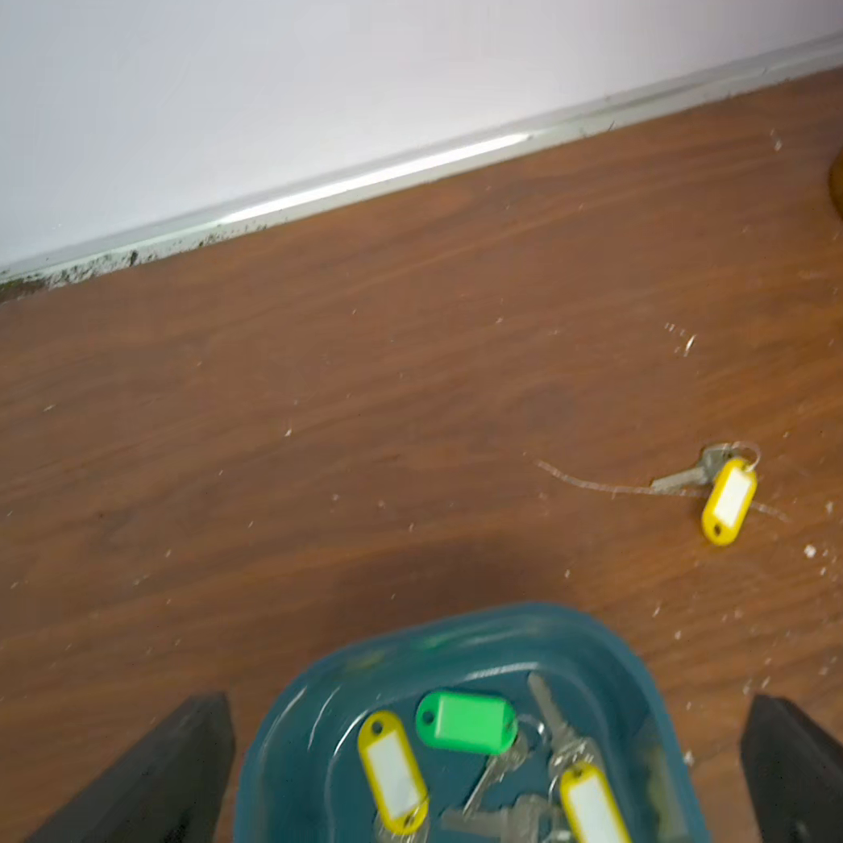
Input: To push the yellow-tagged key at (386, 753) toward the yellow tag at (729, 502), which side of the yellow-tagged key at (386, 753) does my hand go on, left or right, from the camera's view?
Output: Left
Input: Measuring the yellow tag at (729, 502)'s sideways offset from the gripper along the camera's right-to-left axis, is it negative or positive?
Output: Negative
